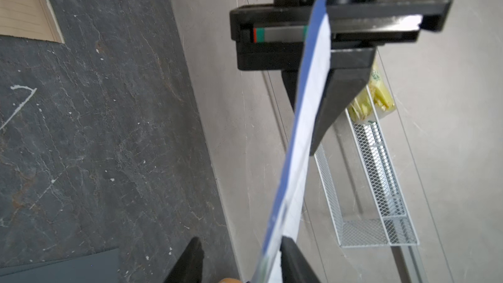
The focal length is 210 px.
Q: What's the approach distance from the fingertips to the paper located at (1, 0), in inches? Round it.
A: around 10in
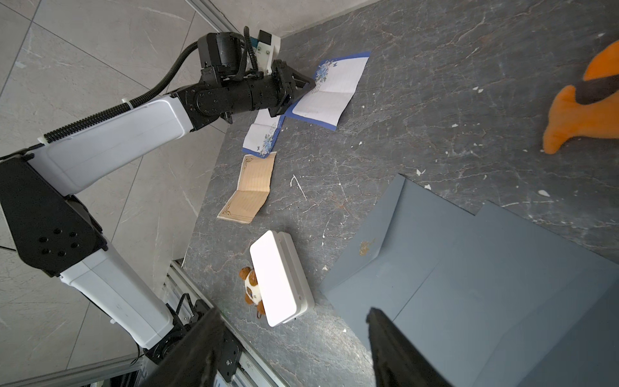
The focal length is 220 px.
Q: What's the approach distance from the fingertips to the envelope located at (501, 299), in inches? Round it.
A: around 4in
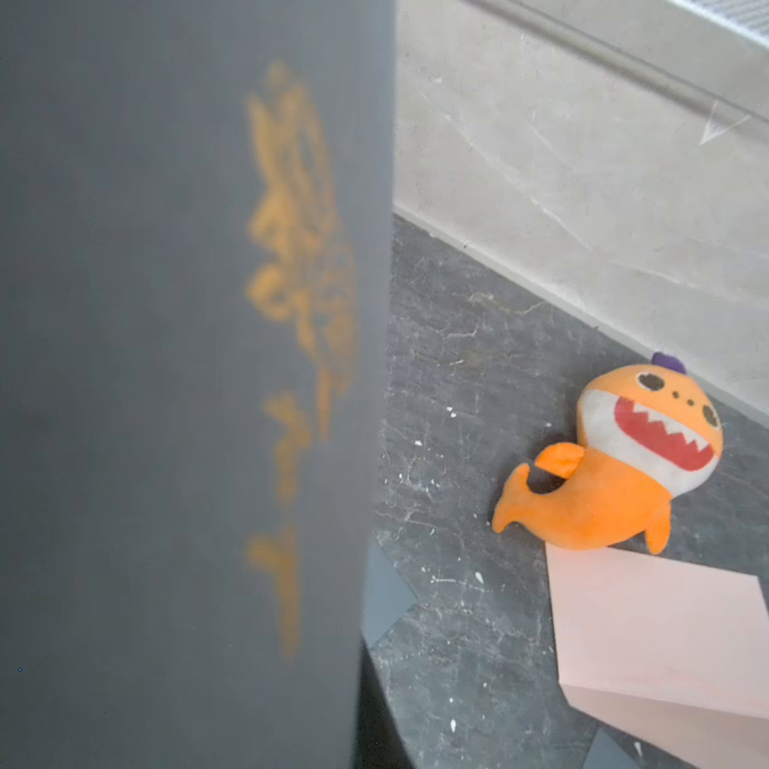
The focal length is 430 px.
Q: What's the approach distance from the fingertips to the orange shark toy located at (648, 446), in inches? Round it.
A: around 10in
